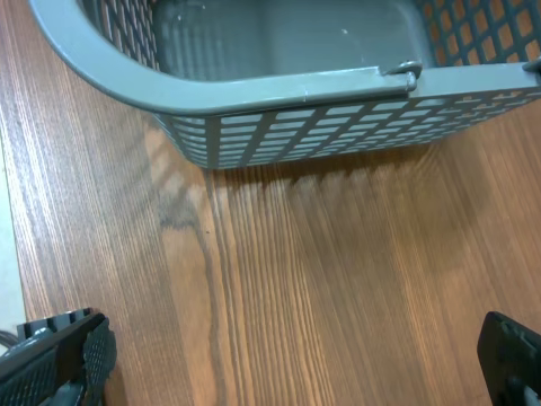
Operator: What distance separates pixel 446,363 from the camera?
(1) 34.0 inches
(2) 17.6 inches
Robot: 2
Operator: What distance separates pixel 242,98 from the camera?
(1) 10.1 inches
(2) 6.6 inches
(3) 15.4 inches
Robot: 2
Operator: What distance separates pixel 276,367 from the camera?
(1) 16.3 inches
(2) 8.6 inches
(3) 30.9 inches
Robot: 1
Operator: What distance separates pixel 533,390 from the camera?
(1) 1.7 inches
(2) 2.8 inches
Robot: 2
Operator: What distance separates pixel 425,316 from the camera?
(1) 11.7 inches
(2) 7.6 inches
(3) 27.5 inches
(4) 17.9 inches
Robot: 4
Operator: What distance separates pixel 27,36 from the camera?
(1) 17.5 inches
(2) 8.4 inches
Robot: 1
